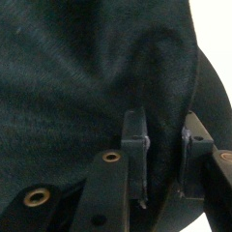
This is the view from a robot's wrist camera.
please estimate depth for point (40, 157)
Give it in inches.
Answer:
The depth is 5.4 in.
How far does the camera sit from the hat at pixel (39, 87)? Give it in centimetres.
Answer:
Approximately 12.5 cm.
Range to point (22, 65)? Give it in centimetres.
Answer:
The depth is 12.4 cm.
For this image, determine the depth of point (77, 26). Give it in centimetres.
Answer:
Point (77, 26) sits about 12.2 cm away.
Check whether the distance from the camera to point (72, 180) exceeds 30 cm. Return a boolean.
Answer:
false
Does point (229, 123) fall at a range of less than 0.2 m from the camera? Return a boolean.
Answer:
true
